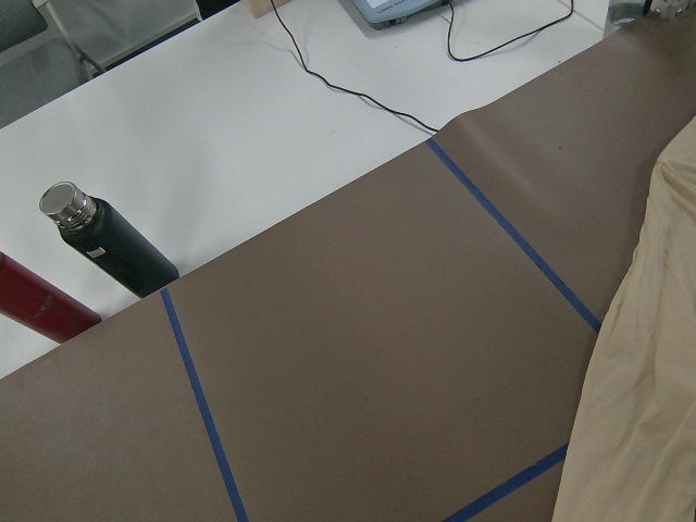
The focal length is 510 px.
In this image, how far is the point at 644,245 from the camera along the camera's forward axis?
1.760ft

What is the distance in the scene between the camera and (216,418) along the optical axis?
552mm

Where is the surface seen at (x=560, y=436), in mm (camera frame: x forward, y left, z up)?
(471, -198, -161)

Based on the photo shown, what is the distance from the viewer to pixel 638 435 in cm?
45.4

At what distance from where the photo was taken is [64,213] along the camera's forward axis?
59.1 cm

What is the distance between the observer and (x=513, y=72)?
0.850m

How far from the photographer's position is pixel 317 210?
660 mm

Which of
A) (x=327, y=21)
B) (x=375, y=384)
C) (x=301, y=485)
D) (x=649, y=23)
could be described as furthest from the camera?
(x=327, y=21)

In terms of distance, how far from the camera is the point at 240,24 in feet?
3.529

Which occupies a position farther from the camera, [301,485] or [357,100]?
[357,100]

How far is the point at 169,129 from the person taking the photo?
3.152 feet

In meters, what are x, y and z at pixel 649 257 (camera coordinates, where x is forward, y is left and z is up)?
(0.529, -0.316, 0.007)

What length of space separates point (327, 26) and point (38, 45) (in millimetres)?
1379

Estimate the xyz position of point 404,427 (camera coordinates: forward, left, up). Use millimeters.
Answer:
(505, -55, -164)

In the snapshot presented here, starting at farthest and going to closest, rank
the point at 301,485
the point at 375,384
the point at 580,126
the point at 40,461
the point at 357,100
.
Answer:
the point at 357,100 → the point at 580,126 → the point at 40,461 → the point at 375,384 → the point at 301,485

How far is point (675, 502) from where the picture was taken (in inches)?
16.62

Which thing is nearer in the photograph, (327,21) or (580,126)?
(580,126)

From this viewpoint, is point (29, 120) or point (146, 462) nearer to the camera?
point (146, 462)

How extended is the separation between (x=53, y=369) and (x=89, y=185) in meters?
0.427

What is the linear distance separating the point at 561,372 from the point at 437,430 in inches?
5.31

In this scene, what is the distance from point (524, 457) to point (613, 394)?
0.104 meters

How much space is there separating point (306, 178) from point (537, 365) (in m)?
0.479

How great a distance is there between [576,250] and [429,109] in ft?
1.303
